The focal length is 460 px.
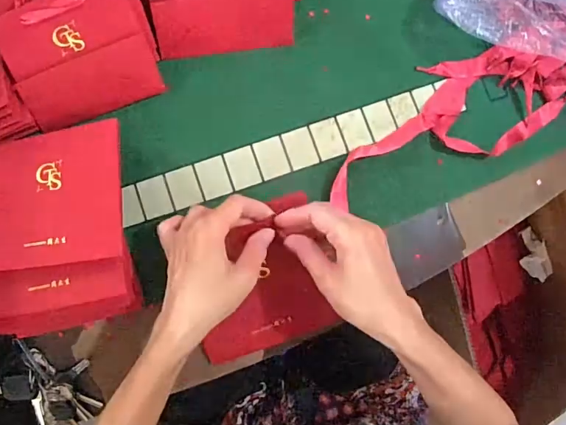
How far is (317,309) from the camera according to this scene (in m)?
0.454

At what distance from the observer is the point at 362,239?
0.354 metres

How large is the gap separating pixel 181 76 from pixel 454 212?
325 millimetres

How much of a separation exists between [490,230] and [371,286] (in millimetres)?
224

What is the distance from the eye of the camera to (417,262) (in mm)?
475

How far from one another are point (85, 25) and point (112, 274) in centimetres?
23.7

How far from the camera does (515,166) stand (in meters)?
0.487

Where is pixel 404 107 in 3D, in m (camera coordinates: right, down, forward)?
(0.137, -0.110, 0.476)

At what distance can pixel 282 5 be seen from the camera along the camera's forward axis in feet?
1.413

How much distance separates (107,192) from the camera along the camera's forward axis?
0.380 m

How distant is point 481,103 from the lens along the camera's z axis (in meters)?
0.477

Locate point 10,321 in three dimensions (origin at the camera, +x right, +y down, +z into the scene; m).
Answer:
(-0.245, 0.107, 0.358)

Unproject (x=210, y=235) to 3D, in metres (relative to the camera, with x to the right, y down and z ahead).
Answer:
(-0.057, 0.018, 0.353)

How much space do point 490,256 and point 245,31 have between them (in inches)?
25.77

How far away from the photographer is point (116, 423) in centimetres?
33.0

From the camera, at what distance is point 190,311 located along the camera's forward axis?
0.336 m
